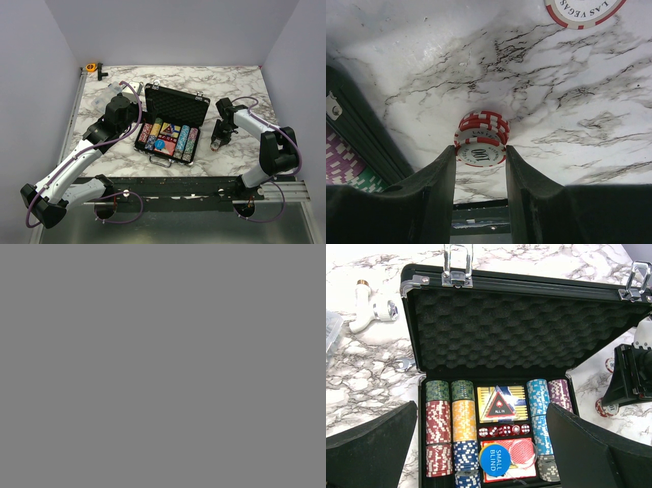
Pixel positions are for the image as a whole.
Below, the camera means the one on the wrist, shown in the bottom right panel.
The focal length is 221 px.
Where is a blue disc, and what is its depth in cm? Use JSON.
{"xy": [498, 458], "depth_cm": 35.8}
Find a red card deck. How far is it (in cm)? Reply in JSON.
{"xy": [519, 448], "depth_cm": 38.1}
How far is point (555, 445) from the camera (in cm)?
13.2
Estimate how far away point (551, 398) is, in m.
0.42
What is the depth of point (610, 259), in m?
0.65
